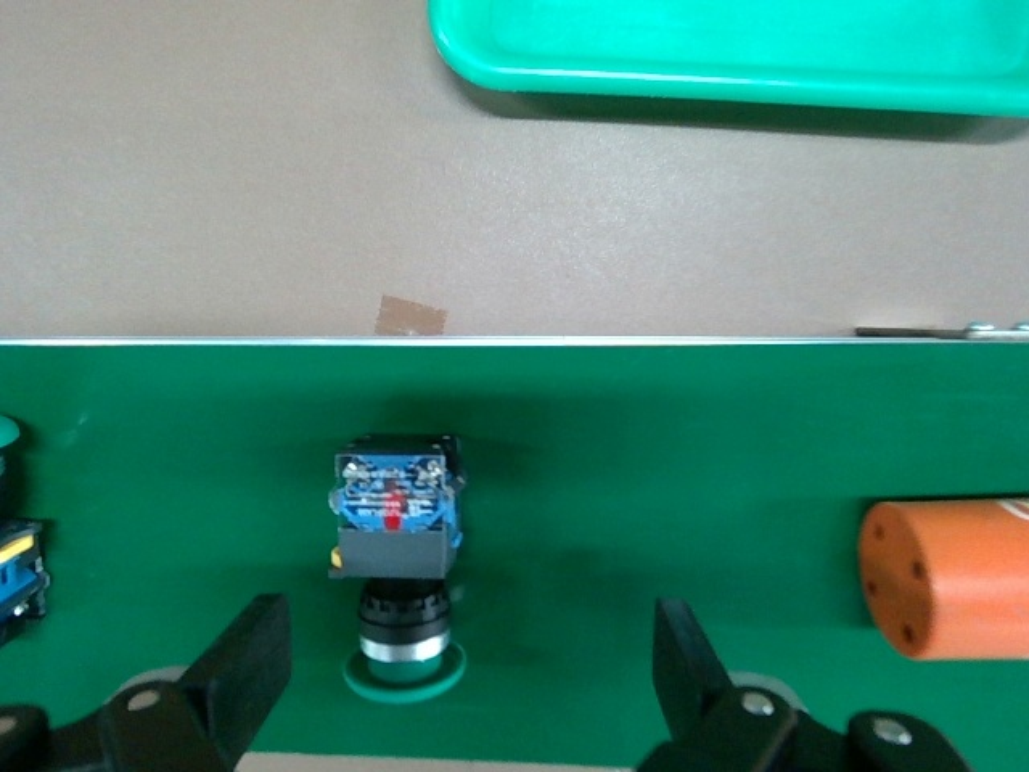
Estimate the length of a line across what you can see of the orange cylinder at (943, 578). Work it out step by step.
Physical span ≈ 4.4 cm
Edges: (943, 502), (943, 658)
Apparent span = 658 - 502 = 156 px
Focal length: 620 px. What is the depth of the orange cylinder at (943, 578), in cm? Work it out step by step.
Distance from the camera = focal length · physical span / apparent span = 620 · 4.4 / 156 = 17.5 cm
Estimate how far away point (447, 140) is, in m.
0.26
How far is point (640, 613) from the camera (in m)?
0.21
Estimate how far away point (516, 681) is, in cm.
21.2
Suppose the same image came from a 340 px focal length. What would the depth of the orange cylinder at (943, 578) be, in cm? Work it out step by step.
Distance from the camera = focal length · physical span / apparent span = 340 · 4.4 / 156 = 9.6 cm
